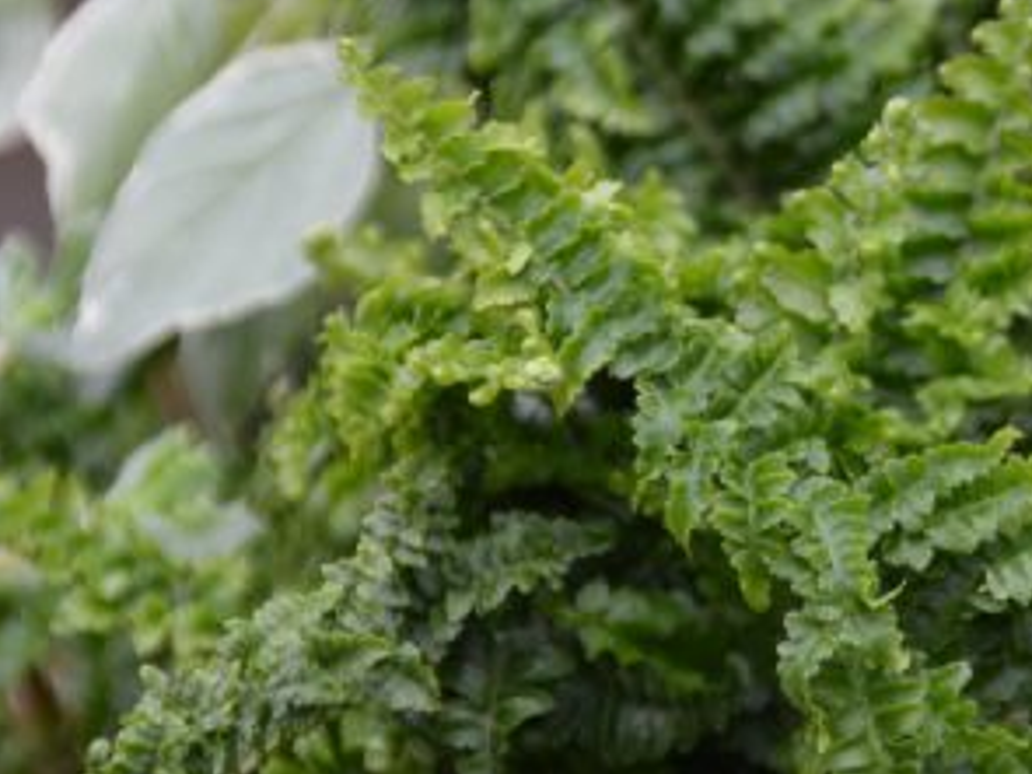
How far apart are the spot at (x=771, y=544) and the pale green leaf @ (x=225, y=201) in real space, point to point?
Taking depth into account, the spot at (x=771, y=544) and the pale green leaf @ (x=225, y=201) are 16.9cm apart.
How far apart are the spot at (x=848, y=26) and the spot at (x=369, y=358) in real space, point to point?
Taking depth into account, the spot at (x=848, y=26) and the spot at (x=369, y=358) are 12.7cm apart.
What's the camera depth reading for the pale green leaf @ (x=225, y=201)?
The estimated depth of the pale green leaf @ (x=225, y=201) from the camera is 65.0cm.
